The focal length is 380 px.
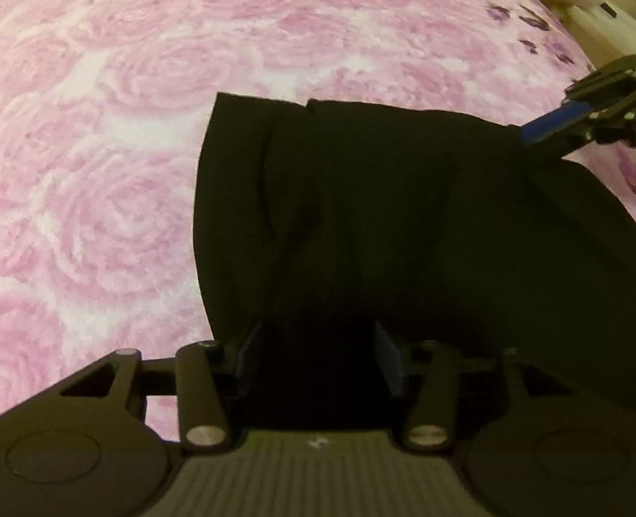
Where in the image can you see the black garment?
[402,216]

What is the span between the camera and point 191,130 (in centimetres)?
27.4

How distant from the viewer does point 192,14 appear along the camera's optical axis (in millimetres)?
341

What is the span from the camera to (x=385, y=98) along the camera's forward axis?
296 millimetres

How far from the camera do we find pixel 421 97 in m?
0.300

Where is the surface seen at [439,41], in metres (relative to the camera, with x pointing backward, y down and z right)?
(-0.338, -0.228, 0.130)

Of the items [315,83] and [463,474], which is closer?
[463,474]

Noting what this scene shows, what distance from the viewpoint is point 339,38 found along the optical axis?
1.066 ft

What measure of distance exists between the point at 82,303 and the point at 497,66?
44.1 cm

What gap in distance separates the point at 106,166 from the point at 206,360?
0.235m

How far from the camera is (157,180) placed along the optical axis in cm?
25.6

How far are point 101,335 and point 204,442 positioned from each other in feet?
0.627

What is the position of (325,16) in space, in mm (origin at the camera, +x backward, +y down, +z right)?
(-339, -253, 8)

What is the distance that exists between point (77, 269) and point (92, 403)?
0.204 metres

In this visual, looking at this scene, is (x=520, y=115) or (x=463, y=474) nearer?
(x=463, y=474)

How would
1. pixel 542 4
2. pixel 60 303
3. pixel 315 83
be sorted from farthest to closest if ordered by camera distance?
pixel 542 4
pixel 315 83
pixel 60 303

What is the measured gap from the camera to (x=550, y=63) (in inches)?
14.15

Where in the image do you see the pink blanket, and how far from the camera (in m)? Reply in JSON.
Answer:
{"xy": [98, 141], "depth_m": 0.268}

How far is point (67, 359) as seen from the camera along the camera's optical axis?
0.203 meters
